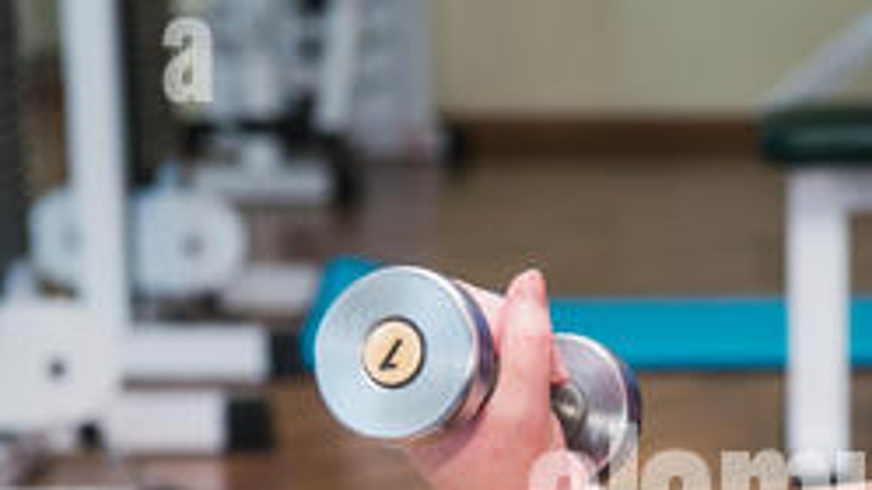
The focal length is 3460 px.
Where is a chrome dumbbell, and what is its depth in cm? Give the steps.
Location: (453, 369)
Edge pixels: (316, 334), (639, 414)
Size in the image = √((639 − 316)² + (414 − 334)²) = 333 px
Real size ≈ 12.5 cm
Distance = focal length × real size ÷ size in the image = 3460 × 12.5 ÷ 333 = 129.9 cm
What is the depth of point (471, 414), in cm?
132.9
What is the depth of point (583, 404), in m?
1.390
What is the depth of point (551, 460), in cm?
137.5
